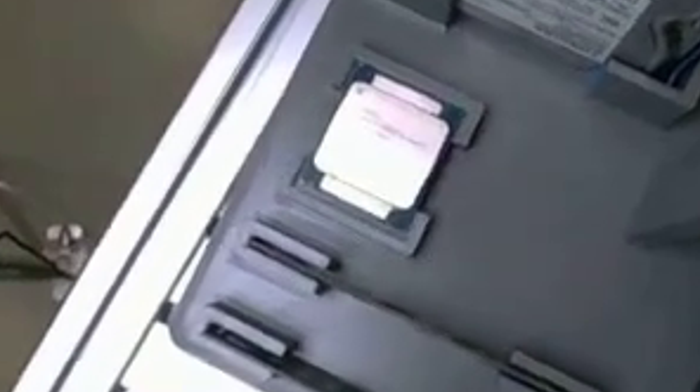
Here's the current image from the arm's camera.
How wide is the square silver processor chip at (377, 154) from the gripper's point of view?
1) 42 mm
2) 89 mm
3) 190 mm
1) 42 mm
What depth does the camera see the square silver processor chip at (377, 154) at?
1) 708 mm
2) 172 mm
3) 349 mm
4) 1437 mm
3) 349 mm
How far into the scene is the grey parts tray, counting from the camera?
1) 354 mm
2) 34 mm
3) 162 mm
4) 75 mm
1) 354 mm
